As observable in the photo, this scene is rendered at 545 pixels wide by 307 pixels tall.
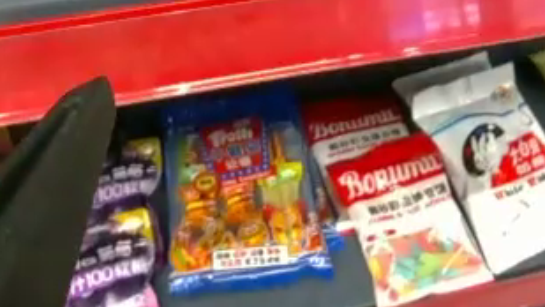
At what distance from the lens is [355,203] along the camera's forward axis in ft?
1.960

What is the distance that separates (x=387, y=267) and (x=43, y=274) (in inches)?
20.33

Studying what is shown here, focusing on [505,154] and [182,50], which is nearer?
[182,50]

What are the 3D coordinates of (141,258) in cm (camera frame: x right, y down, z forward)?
(-13.1, 10.6, 59.3)

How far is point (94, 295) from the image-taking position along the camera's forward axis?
56.9 centimetres

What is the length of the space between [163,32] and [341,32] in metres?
0.074

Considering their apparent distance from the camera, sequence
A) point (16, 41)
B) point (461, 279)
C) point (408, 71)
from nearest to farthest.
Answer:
1. point (16, 41)
2. point (461, 279)
3. point (408, 71)

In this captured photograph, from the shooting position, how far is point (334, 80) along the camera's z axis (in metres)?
0.714

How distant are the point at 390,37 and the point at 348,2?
2.5 centimetres

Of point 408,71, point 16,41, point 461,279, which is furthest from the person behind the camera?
point 408,71

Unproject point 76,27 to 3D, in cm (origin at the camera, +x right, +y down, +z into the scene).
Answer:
(-7.6, -4.9, 22.7)

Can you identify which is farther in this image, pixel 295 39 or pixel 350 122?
pixel 350 122

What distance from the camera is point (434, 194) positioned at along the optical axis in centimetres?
59.7

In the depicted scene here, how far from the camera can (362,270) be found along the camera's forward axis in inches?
23.05

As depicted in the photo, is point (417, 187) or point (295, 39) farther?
point (417, 187)

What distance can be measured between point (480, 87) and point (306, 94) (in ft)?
0.683

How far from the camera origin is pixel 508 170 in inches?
24.04

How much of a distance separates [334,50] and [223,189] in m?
0.384

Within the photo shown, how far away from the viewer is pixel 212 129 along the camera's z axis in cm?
65.5

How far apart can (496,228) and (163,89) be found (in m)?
0.461

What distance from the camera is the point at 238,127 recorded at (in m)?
0.656

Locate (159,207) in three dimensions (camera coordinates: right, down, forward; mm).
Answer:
(-120, 58, 627)

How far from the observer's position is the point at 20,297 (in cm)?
8.6
